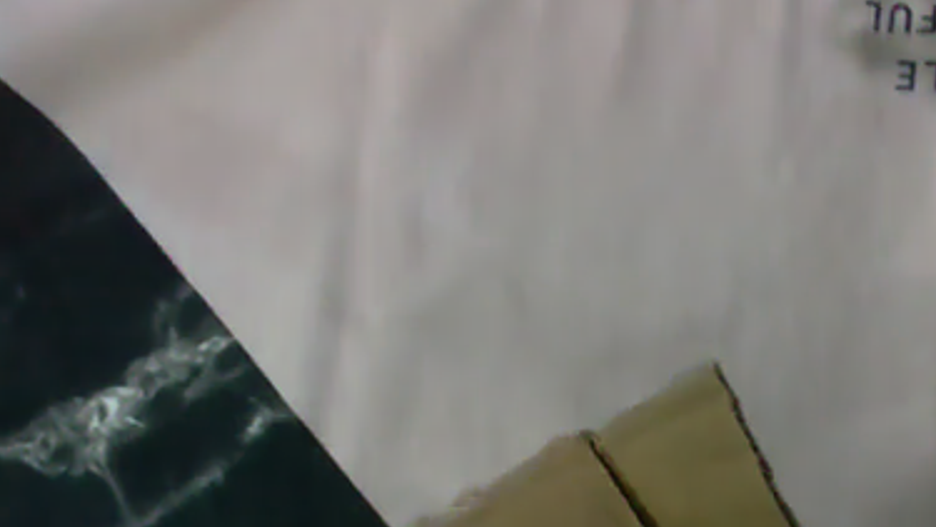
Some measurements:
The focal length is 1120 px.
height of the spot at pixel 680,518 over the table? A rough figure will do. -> 15cm
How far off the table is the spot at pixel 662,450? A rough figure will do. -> 16cm
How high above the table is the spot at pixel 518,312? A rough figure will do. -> 0cm
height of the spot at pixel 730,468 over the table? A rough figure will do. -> 18cm
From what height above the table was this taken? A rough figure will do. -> 41cm
